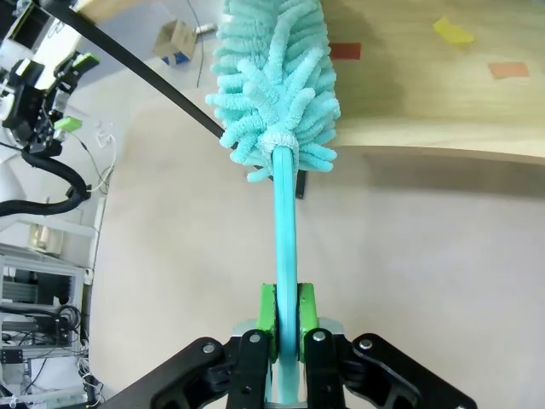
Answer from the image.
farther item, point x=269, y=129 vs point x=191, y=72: Point x=191, y=72.
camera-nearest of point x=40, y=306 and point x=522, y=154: Point x=522, y=154.
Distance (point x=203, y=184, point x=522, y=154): 16.6 inches.
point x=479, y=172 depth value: 12.7 inches.
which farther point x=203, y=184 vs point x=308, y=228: Point x=203, y=184.
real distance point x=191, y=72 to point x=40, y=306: 69.1 inches.
